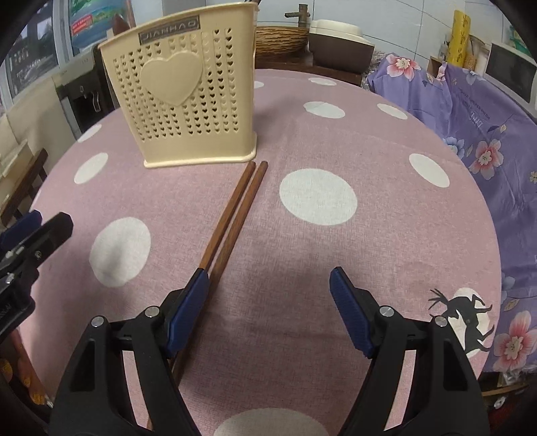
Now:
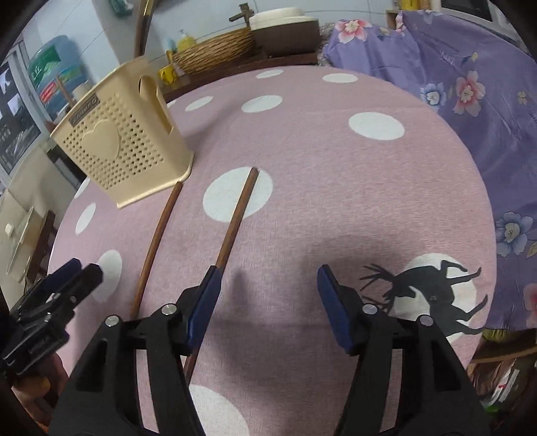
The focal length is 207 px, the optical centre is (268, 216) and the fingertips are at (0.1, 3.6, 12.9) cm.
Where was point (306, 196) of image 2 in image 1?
[387, 218]
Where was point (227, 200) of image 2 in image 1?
[310, 200]
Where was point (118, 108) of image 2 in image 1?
[219, 47]
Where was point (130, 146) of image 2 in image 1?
[205, 98]
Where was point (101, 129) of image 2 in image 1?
[180, 61]
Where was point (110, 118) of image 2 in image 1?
[201, 55]
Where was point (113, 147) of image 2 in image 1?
[183, 90]
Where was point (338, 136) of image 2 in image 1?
[403, 170]
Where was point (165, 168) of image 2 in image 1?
[234, 140]
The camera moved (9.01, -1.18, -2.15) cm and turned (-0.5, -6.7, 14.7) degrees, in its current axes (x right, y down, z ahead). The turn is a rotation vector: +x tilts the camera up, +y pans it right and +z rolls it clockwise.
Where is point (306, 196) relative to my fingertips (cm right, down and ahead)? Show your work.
In image 1: (387, 218)
Lens distortion: too large to triangulate
Estimated depth: about 17.2 cm
Right of the camera = (x - centre x) * depth / focal length = (306 - 268) * 17.2 / 207 = 3.2 cm
Down from the camera = (y - centre y) * depth / focal length = (196 - 216) * 17.2 / 207 = -1.7 cm
From the fingertips = (right, down, depth) - fingertips = (3.2, -1.7, 17.2) - (0.1, 3.6, 12.9) = (3.1, -5.3, 4.3) cm
Between the fingers? no
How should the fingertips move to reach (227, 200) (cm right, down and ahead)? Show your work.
In image 1: (310, 200)
Lens distortion: small
Corrected for the turn = (310, 200) rotated by (0.5, 6.7, -14.7) degrees = (330, 184)
Shift in x = 330 - 227 = 103 px
Pixels from centre = 330 - 268 = 62 px
Depth = (focal length * move right - pixels from centre * move ahead) / shift = (207 * 9.01 - 62 * (-2.15)) / 103 = (1865.07 - (-133.3)) / 103 = 1998.37 / 103 = 19.4 cm
Right of the camera = (x - centre x) * depth / focal length = (227 - 268) * 19.4 / 207 = -3.8 cm
Down from the camera = (y - centre y) * depth / focal length = (200 - 216) * 19.4 / 207 = -1.5 cm
From the fingertips = (right, down, depth) - fingertips = (-3.8, -1.5, 19.4) - (0.1, 3.6, 12.9) = (-3.9, -5.1, 6.5) cm
Between the fingers? no
